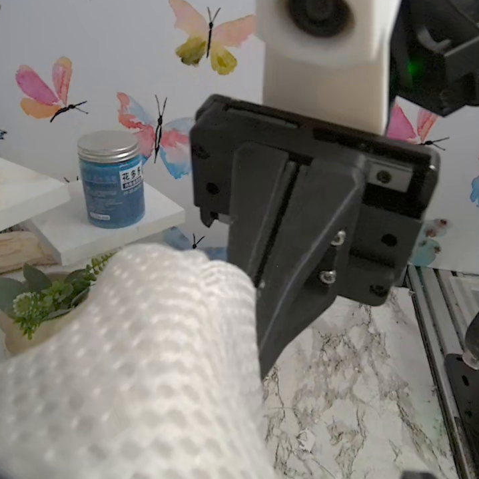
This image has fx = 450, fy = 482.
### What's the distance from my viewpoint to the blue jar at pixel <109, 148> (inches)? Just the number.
18.3

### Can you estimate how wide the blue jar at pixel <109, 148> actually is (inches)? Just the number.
2.4

